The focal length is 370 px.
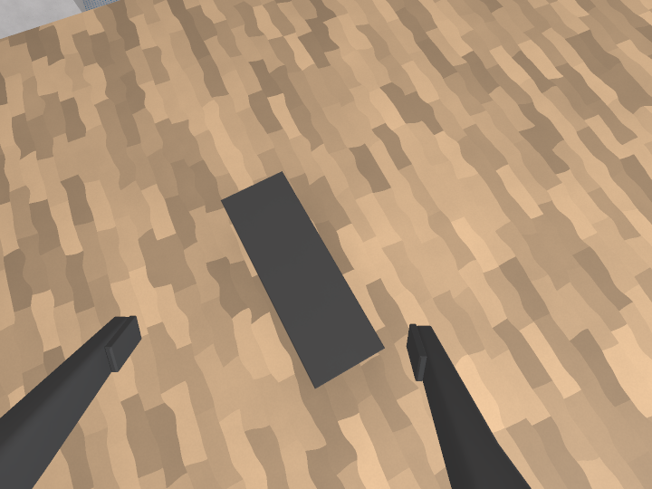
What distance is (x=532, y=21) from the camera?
25.2cm

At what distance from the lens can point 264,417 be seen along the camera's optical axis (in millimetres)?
171

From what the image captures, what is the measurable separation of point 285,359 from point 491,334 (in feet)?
0.33

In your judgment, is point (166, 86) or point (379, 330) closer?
point (379, 330)

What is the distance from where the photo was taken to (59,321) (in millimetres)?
187

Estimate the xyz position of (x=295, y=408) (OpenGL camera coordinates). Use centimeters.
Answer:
(-1.4, -7.7, -17.2)

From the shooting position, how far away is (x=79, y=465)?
0.17 metres

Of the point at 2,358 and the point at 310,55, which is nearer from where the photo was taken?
the point at 2,358

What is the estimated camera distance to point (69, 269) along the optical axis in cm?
19.6

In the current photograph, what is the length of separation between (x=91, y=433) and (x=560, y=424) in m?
0.21

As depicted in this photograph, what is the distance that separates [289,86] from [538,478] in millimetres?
245

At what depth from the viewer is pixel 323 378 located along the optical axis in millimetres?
150

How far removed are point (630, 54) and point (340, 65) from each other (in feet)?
0.62

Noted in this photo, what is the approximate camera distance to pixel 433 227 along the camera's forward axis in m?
0.20

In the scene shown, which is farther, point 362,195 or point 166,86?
point 166,86

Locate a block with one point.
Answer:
(302, 280)

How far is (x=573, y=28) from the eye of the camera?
24.9 centimetres

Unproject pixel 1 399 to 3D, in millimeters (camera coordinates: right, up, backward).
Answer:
(-153, -73, -174)
